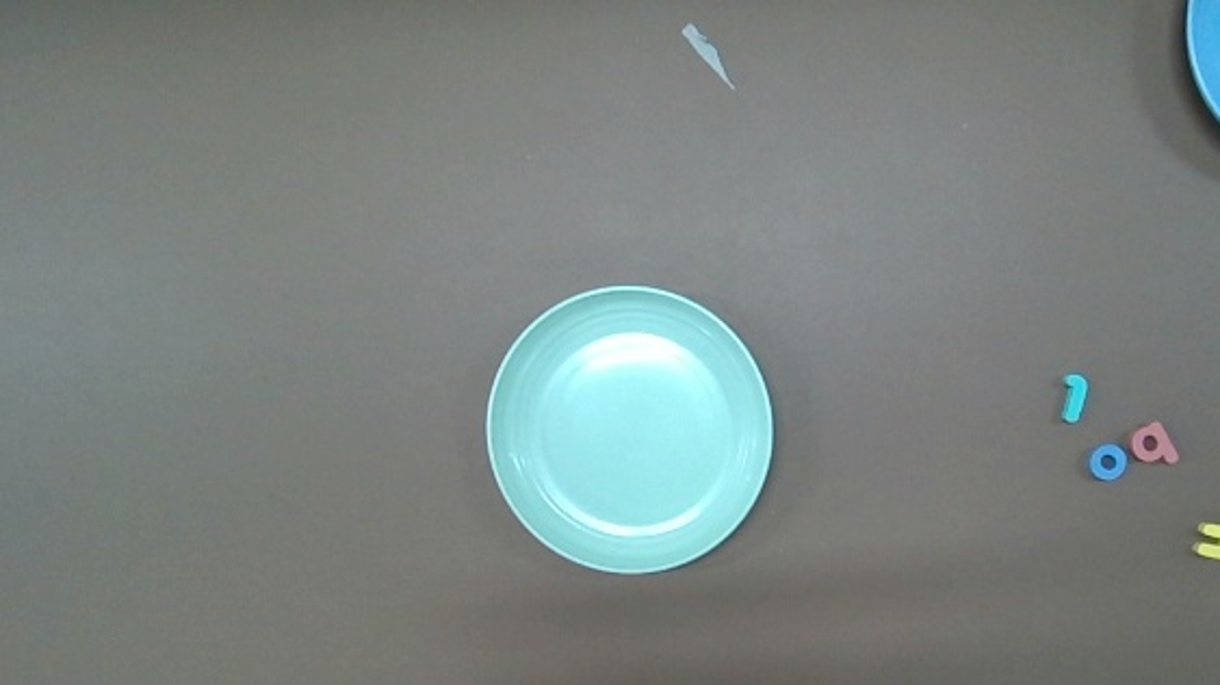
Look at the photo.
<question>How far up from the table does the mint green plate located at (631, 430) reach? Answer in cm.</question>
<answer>2</answer>
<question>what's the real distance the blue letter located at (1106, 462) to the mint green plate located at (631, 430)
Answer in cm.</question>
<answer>33</answer>
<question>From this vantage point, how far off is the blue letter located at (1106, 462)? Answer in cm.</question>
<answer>58</answer>
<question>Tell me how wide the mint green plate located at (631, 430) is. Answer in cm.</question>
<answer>20</answer>
